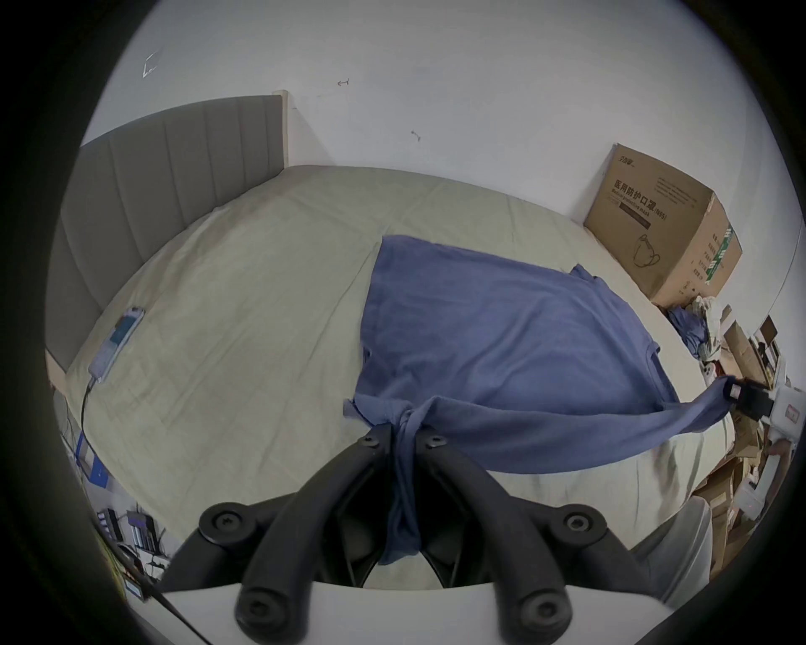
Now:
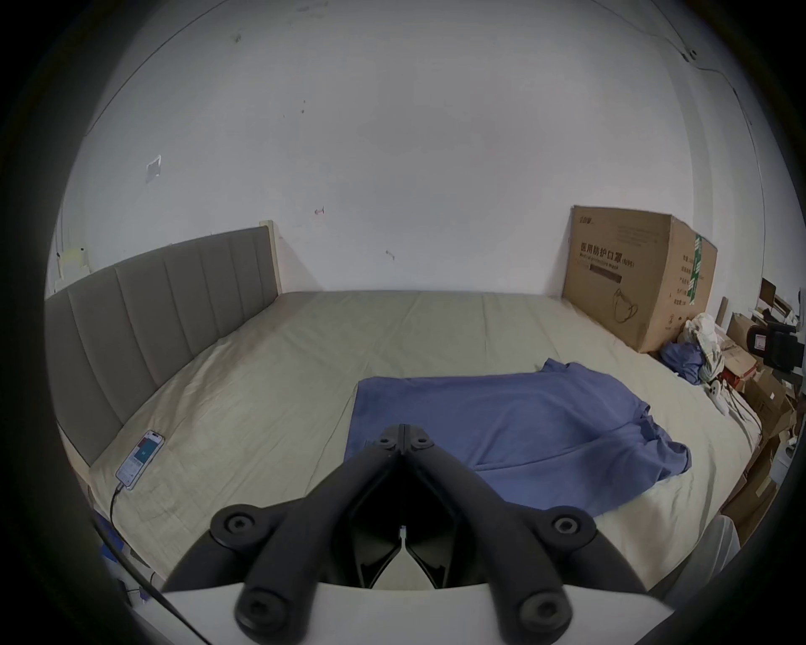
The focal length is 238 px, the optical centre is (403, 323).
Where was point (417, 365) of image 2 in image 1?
[444, 236]
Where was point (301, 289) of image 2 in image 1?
[311, 162]
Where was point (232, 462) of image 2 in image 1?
[221, 323]
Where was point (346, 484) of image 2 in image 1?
on the gripper
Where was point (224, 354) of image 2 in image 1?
[222, 218]
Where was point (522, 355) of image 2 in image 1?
[550, 256]
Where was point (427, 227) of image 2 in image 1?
[462, 115]
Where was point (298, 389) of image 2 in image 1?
[307, 243]
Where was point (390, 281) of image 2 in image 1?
[411, 163]
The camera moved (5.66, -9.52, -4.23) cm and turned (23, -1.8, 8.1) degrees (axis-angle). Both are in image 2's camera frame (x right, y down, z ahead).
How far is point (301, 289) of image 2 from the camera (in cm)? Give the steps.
Match in image 1: (311, 162)
Lens distortion: too large to triangulate
Depth by eye ≈ 116.1 cm
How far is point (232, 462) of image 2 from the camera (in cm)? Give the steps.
Match in image 1: (221, 323)
Lens distortion: too large to triangulate
Depth by eye ≈ 28.1 cm
